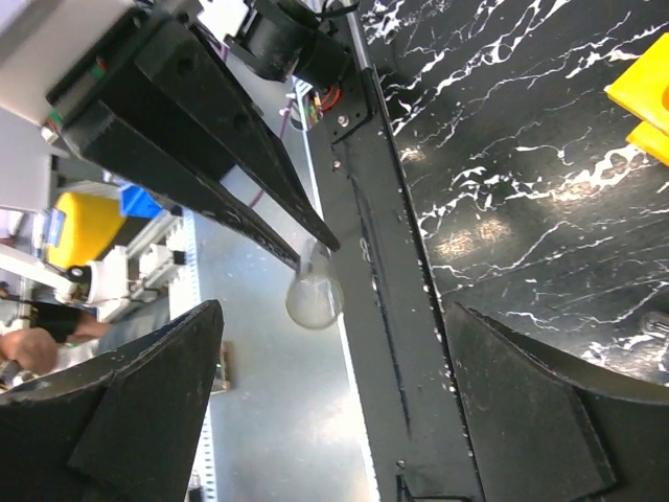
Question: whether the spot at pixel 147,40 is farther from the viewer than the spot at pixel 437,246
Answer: no

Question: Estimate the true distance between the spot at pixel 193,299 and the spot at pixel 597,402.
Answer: 76.7 centimeters

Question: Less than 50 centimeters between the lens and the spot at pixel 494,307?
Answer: yes

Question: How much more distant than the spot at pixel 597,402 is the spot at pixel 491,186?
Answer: 31.8 centimeters

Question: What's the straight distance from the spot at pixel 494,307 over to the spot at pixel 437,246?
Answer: 8.5 centimeters

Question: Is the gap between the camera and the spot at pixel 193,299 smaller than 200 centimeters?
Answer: yes

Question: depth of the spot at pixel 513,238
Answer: 36.1 centimeters

